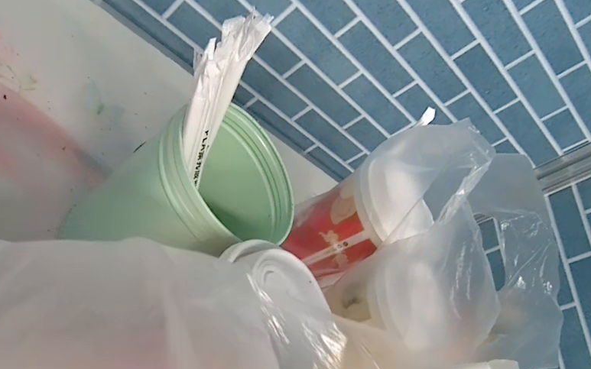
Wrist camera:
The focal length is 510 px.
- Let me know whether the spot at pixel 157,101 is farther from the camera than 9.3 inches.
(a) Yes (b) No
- (a)
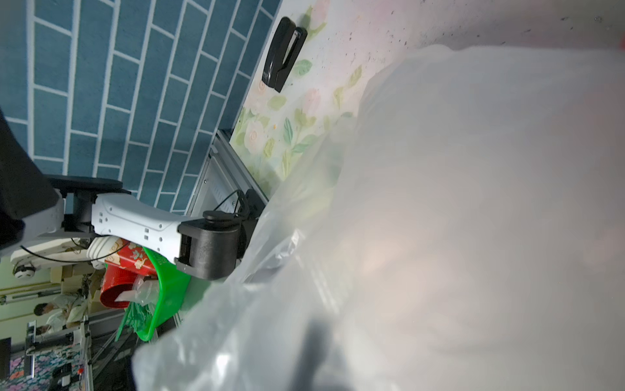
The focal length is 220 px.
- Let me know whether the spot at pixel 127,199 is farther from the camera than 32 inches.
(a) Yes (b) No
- (b)
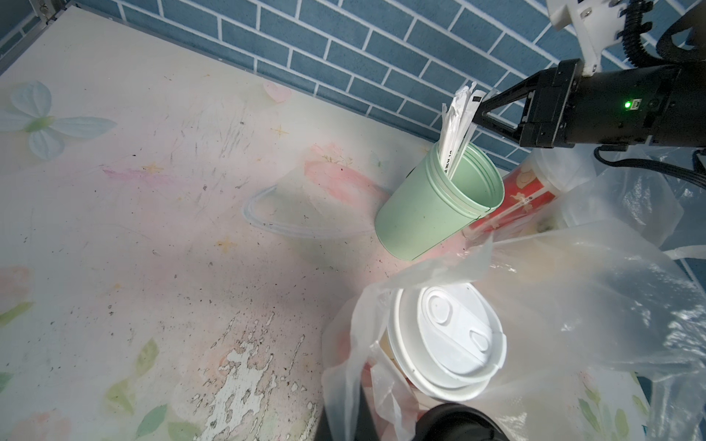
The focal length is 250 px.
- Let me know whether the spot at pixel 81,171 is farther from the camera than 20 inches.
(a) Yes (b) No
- (b)
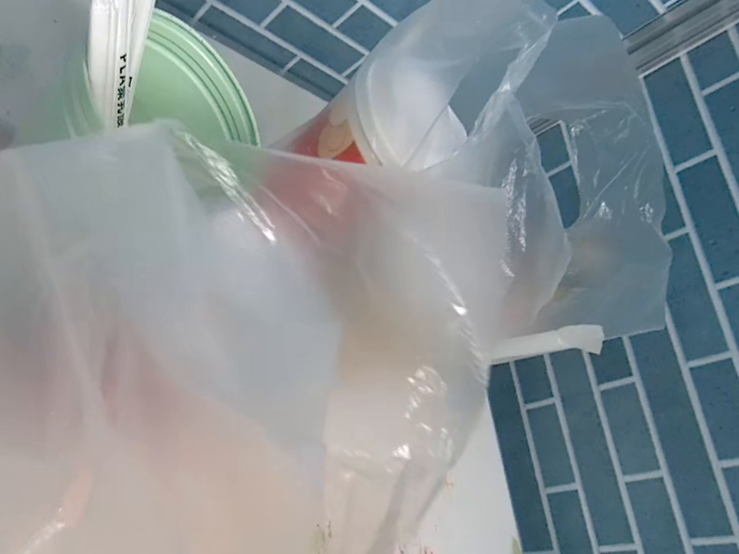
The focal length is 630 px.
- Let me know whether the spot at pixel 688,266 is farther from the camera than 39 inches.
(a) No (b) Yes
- (a)
